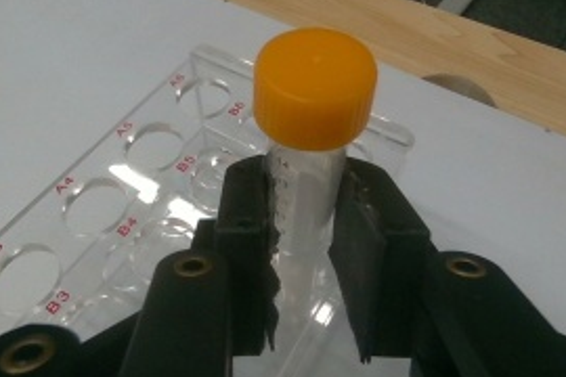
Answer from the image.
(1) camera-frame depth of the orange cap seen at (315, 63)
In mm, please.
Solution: About 63 mm.
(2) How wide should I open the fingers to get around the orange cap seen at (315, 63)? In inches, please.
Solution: About 0.6 in.
